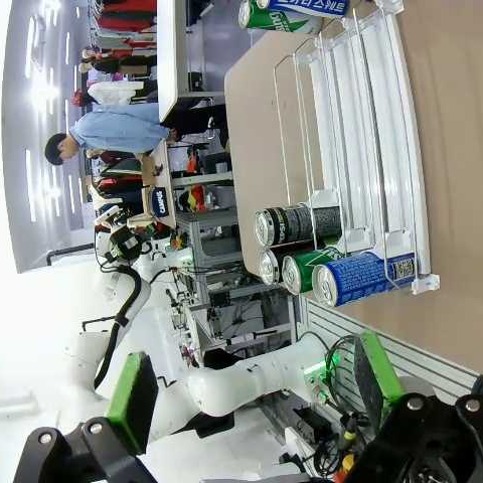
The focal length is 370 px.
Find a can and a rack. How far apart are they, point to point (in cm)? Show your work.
Can: pixel (356, 277), depth ≈ 39.9 cm
Rack: pixel (356, 123), depth ≈ 51.1 cm
Gap in the image plane ≈ 22.0 cm
Depth gap = 51.1 − 39.9 = 11.2 cm
Distance = √(gap in the image plane² + depth gap²) = √(22.0² + 11.2²) = 24.7 cm
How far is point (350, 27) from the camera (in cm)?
46.1
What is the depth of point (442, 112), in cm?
37.4
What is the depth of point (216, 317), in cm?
348.1
